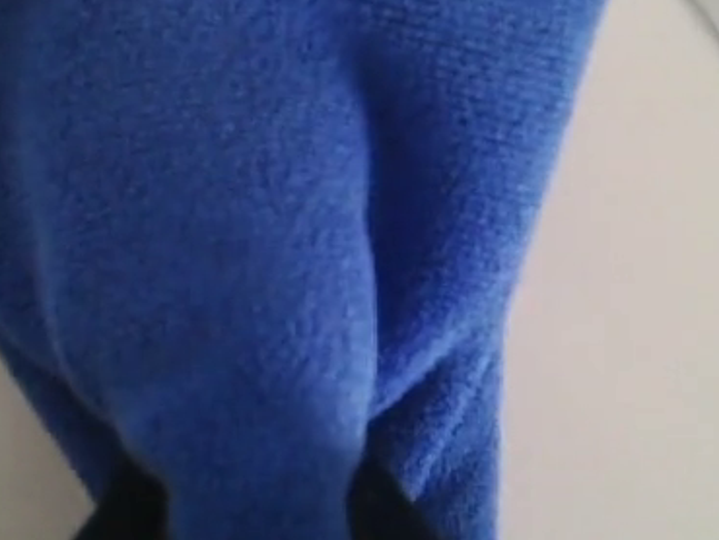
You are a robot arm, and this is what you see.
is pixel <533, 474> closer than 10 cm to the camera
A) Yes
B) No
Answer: B
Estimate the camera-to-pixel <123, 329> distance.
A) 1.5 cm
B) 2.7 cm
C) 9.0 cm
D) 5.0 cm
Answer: C
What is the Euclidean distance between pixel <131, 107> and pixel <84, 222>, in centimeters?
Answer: 1.2 cm
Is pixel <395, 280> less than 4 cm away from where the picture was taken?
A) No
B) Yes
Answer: A
